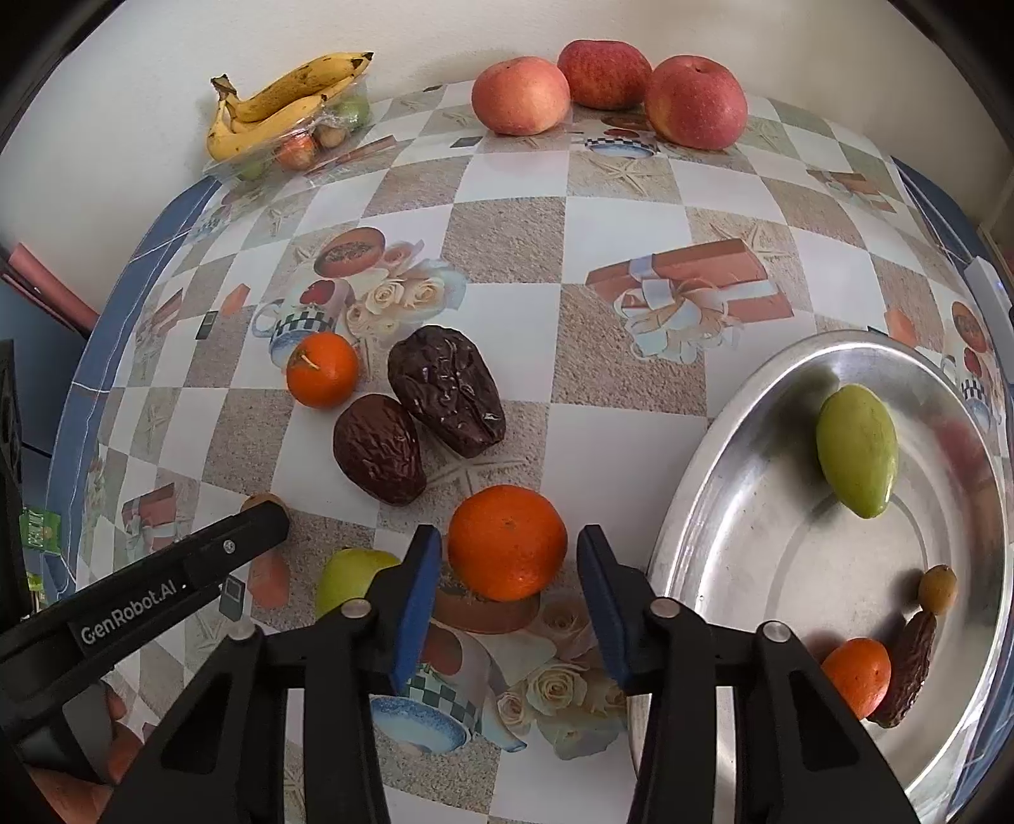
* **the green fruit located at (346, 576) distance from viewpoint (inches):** 4.7
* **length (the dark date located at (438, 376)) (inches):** 2.1
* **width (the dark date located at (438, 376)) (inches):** 1.4
